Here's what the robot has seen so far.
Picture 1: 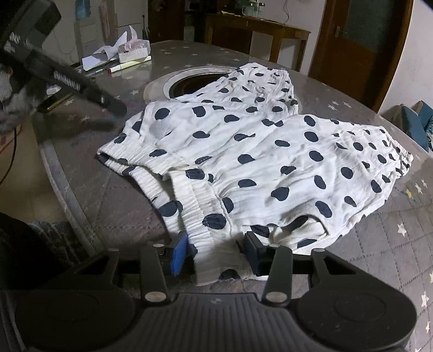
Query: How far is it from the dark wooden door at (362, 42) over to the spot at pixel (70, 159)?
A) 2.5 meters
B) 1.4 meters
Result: A
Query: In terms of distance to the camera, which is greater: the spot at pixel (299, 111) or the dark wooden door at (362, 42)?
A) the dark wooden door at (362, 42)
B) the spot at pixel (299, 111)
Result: A
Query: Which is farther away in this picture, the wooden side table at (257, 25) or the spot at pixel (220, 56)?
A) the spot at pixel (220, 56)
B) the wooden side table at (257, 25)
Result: B
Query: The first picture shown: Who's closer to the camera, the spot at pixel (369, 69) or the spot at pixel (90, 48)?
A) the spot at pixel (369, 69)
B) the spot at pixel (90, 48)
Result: A
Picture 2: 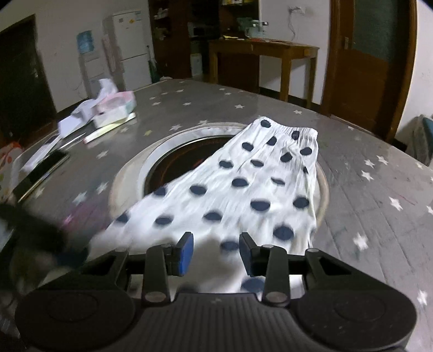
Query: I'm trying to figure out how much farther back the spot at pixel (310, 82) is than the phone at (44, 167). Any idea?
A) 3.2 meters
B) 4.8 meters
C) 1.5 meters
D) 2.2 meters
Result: C
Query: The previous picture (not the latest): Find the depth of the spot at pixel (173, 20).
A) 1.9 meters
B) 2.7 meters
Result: B
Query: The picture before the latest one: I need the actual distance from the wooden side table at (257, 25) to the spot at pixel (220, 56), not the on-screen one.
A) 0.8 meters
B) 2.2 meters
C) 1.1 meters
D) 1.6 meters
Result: C
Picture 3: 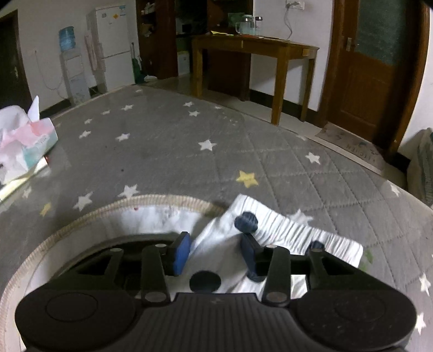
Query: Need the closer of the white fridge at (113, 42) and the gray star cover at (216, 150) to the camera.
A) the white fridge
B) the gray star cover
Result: B
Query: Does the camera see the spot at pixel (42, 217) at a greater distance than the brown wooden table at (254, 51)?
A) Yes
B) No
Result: B
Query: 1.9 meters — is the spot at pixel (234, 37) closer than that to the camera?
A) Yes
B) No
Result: A
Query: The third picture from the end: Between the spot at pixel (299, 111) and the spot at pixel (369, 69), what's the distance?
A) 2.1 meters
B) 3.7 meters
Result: A
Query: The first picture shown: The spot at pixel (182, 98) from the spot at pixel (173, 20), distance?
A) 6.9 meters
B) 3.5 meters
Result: B
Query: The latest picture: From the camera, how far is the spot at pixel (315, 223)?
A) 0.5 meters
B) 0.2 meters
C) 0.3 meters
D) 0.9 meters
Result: B
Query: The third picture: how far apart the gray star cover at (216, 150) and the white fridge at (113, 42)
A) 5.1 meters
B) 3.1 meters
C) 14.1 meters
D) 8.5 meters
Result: B
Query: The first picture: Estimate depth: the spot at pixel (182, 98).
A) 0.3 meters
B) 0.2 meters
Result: A
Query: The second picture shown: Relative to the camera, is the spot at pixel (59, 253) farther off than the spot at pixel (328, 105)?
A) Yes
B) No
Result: B
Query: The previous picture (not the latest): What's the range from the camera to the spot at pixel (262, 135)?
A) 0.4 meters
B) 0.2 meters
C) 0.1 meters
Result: A
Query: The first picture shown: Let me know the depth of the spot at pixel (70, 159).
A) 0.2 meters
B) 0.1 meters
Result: A
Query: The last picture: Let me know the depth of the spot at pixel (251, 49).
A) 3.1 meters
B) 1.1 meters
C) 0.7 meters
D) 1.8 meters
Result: B
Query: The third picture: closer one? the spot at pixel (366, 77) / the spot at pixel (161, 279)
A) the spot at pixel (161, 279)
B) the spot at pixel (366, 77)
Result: A
